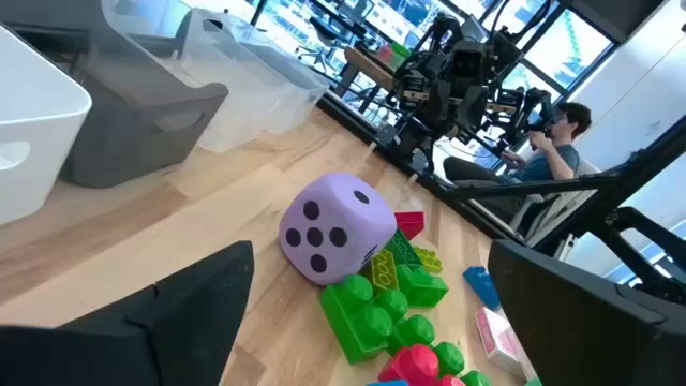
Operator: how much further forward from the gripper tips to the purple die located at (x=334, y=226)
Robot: 7 inches
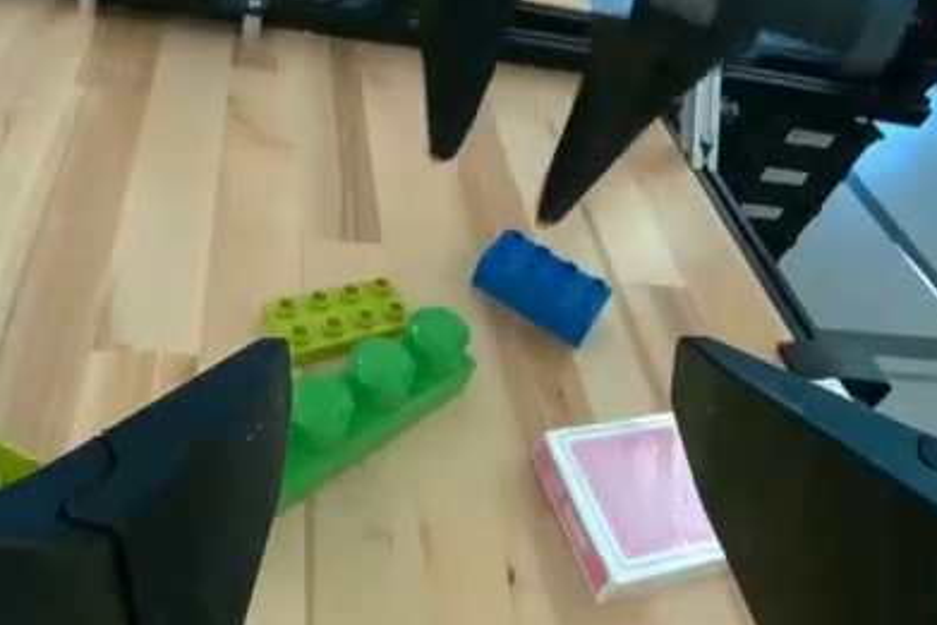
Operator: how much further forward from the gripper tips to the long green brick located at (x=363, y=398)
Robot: 7 inches
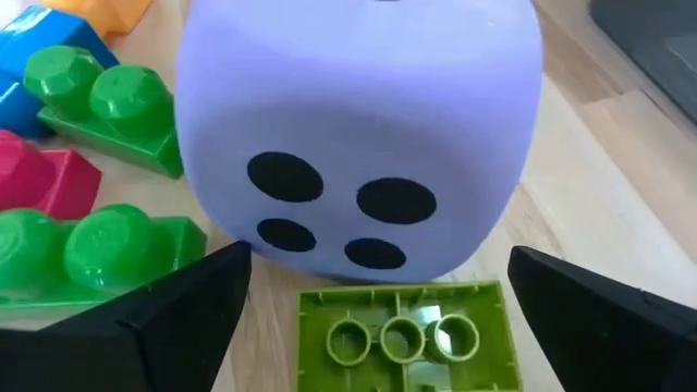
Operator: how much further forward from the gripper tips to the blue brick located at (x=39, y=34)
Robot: 3 inches
